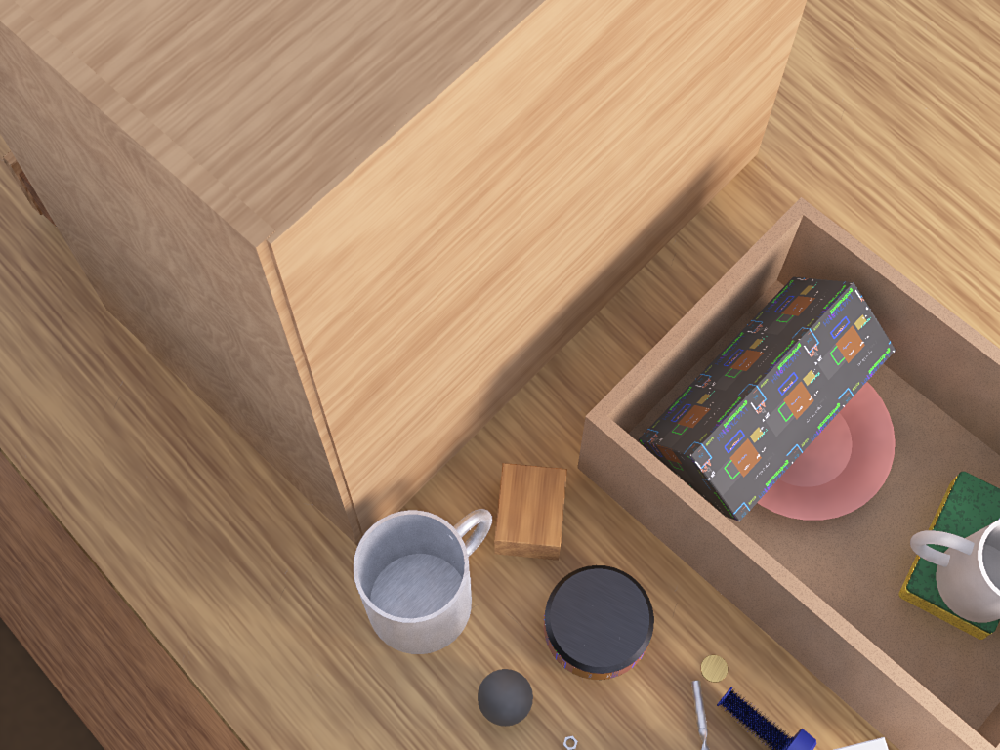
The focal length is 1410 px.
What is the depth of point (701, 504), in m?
1.034
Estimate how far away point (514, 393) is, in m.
1.189
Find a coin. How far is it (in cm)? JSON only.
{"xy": [714, 668], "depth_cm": 110.5}
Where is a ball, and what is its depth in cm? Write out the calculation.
Pixel: (505, 697)
Edges: (505, 669), (505, 726)
Apparent size = 726 - 669 = 57 px
Physical size ≈ 4.2 cm
Distance from the camera = focal length × physical size / apparent size = 1410 × 4.2 / 57 = 103.9 cm
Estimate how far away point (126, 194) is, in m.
0.801
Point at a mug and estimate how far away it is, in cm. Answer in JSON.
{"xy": [966, 570], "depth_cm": 103.7}
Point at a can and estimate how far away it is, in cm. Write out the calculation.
Pixel: (598, 622)
Edges: (599, 565), (599, 679)
Apparent size = 679 - 565 = 114 px
Physical size ≈ 8.7 cm
Distance from the camera = focal length × physical size / apparent size = 1410 × 8.7 / 114 = 107.6 cm
